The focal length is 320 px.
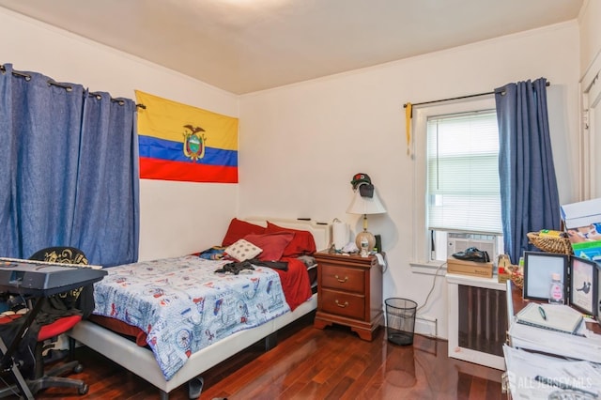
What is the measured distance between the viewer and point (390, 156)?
10.6 ft

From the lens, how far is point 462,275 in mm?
2578

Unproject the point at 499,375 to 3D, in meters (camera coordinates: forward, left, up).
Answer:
(2.32, -1.42, -1.26)

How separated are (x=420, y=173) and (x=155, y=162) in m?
2.65

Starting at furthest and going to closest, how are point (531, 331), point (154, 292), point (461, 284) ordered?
point (461, 284)
point (154, 292)
point (531, 331)

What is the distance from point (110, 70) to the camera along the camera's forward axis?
9.78 feet

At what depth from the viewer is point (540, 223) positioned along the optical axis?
240 cm

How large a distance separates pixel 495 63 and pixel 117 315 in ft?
11.5

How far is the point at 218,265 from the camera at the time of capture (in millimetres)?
2990

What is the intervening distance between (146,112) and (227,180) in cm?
128

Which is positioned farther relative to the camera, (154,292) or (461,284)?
(461,284)

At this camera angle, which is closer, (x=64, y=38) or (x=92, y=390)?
(x=92, y=390)

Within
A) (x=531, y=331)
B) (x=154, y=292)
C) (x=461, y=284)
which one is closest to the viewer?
(x=531, y=331)

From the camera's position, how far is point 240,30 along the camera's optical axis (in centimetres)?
260

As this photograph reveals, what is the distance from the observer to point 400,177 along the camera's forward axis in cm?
317

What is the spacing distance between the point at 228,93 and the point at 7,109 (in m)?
2.36

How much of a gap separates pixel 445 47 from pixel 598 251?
84.4 inches

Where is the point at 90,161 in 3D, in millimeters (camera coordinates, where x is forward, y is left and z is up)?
(2787, 1808, 336)

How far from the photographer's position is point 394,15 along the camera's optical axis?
2.39 metres

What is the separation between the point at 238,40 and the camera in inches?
110

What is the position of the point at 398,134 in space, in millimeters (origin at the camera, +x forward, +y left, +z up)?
(3182, -965, 642)

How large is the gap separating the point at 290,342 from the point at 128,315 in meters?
1.38
